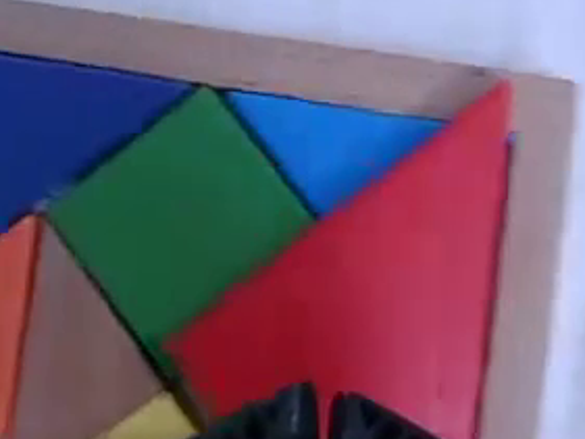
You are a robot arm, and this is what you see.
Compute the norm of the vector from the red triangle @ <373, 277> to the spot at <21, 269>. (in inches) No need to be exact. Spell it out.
Two inches.
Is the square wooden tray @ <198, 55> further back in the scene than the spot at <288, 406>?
Yes.
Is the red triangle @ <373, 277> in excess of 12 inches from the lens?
No.
